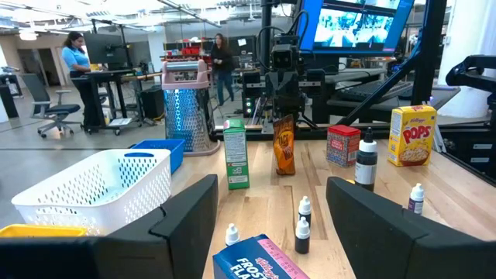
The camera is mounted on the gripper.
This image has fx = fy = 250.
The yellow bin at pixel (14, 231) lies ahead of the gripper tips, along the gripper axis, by 159 millimetres.
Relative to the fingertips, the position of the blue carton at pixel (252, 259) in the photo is lower.
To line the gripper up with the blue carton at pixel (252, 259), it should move 9 millimetres left and 70 millimetres down.
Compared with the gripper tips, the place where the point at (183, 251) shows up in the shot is lower.
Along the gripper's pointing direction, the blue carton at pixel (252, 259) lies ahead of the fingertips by 29 millimetres.
